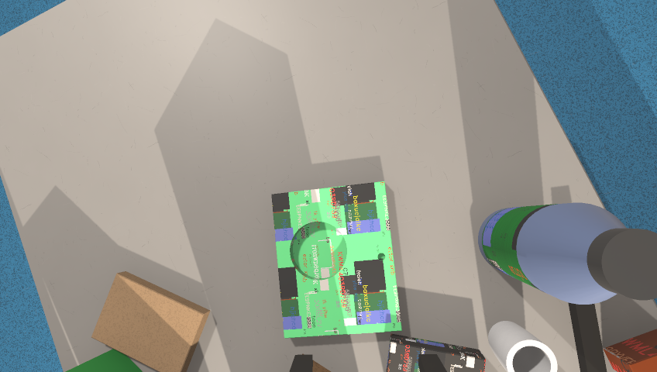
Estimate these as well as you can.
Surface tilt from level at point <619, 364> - 90 degrees
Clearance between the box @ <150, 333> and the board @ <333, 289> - 7.3 cm
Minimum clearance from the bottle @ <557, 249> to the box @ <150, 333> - 25.3 cm
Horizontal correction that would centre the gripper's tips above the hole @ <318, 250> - 5.7 cm
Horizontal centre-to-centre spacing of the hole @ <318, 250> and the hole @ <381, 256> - 5.6 cm
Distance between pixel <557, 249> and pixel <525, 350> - 16.2 cm
